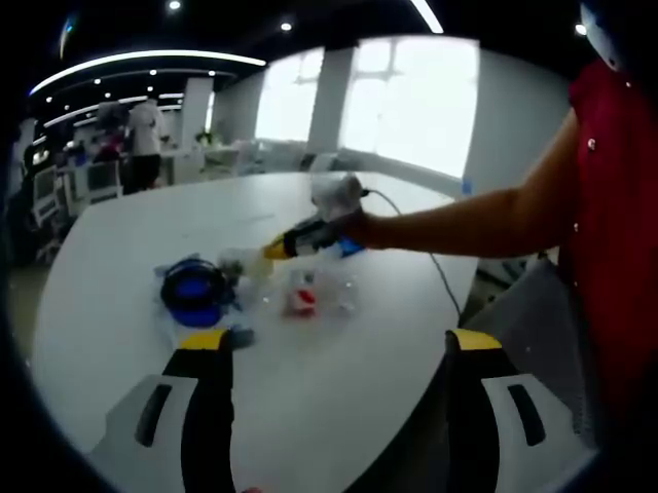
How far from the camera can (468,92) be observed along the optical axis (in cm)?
164.2

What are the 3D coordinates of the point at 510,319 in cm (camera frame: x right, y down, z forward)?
(24.3, 11.1, 22.1)

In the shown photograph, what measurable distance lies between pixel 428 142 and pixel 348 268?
228.9 centimetres

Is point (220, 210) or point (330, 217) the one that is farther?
point (220, 210)

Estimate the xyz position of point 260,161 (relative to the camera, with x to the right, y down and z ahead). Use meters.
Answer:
(-1.043, -1.072, 2.693)

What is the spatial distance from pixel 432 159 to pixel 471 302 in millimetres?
1564

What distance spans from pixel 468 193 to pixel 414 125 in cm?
126.8

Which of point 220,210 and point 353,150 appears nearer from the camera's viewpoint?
point 220,210

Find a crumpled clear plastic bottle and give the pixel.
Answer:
(306, 296)

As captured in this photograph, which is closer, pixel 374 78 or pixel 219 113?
pixel 374 78

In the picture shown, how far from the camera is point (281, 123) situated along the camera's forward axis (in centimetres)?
355.2

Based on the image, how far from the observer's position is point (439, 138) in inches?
80.40

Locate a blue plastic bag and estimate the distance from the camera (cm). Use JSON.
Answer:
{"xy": [195, 311], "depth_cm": 24.5}

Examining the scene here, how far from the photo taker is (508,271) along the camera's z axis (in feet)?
4.10

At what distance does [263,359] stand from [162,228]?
1.573ft

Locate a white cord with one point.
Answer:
(433, 258)

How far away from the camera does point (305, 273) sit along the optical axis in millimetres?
315

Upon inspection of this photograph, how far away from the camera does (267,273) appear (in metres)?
0.34

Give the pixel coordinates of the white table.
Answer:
(113, 247)

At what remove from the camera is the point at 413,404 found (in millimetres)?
191

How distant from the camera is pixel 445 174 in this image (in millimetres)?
2088
